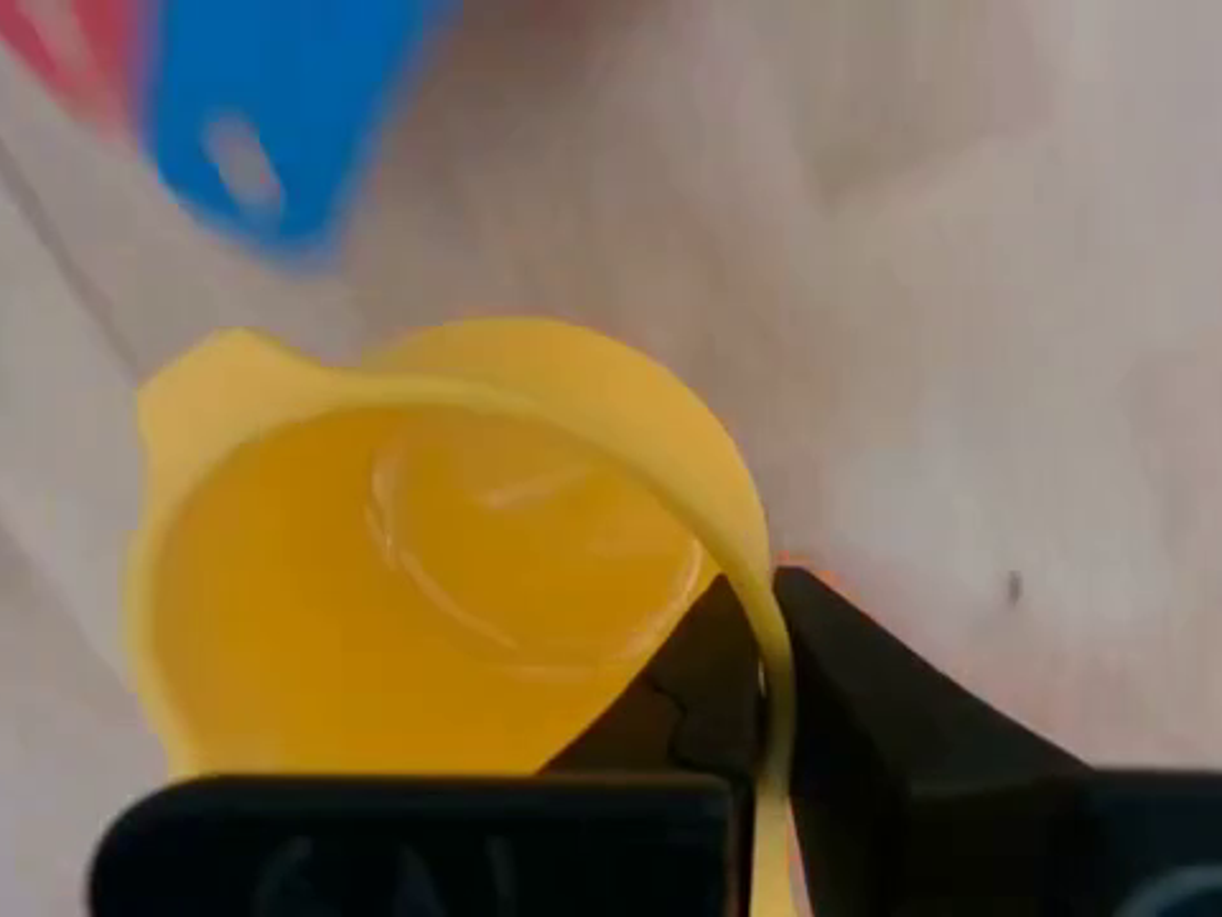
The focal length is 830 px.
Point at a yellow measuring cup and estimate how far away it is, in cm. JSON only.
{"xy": [449, 520], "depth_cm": 13.8}
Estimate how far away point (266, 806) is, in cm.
3.5
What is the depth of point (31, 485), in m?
0.178
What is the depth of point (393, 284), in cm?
16.7
